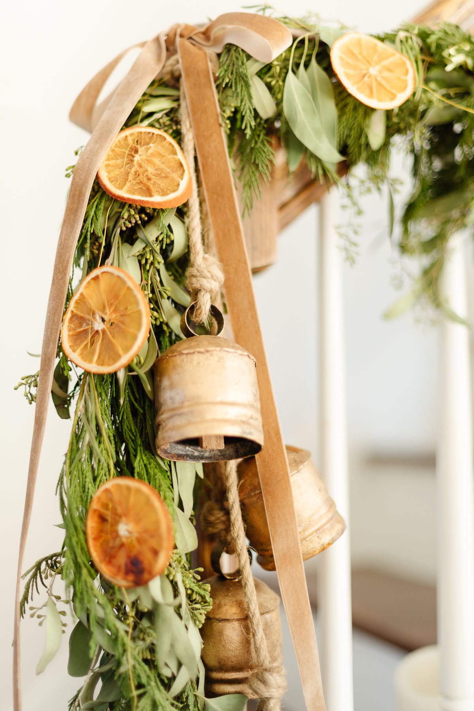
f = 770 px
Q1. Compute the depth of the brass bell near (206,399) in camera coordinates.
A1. The depth is 481 mm.

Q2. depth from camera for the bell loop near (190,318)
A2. That's 535 mm.

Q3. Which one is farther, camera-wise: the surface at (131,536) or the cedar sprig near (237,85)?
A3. The cedar sprig near (237,85) lies farther out.

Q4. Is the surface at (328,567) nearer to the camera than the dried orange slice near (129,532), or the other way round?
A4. the dried orange slice near (129,532)

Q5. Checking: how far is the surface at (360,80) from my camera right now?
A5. It's about 583 mm away.

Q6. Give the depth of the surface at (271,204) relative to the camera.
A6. Roughly 643 mm.

